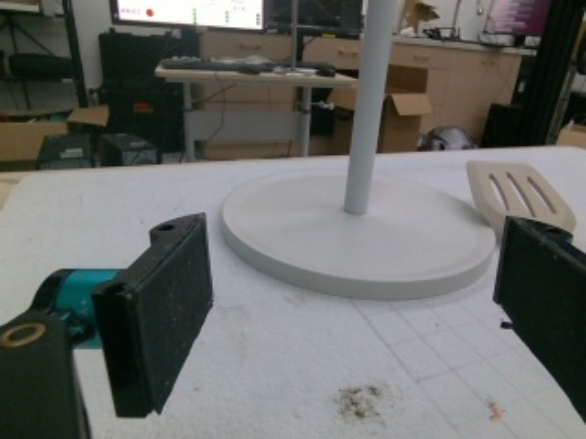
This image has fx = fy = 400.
- what is distance of the surface at column 284, row 161 to the camera
Reply in plain English.
- The distance between the lens and the surface at column 284, row 161 is 0.48 metres.
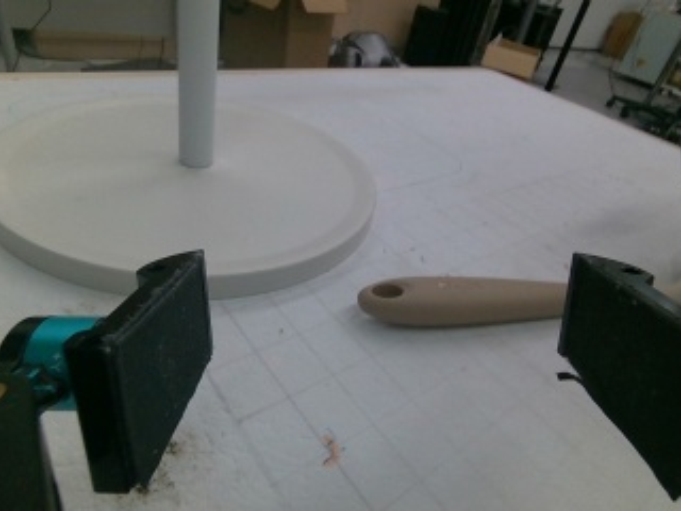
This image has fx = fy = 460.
- what is distance of the surface at column 277, row 316 to the camera
Reply in plain English.
- The distance between the lens and the surface at column 277, row 316 is 0.19 metres.
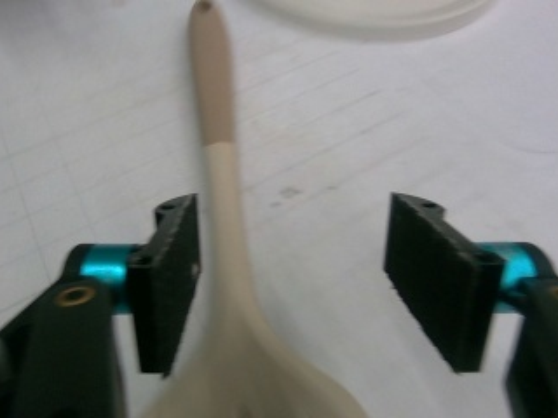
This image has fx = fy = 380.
- what is distance of the surface at column 18, row 141 to the camera
Reply in plain English.
- The distance between the lens and the surface at column 18, row 141 is 0.19 metres.
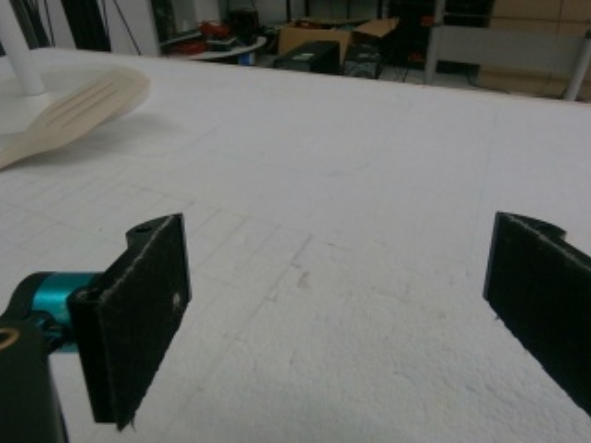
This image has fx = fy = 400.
- what is distance of the surface at column 370, row 213 to the camera
Reply in plain English.
- The distance between the lens and the surface at column 370, row 213 is 0.22 metres.
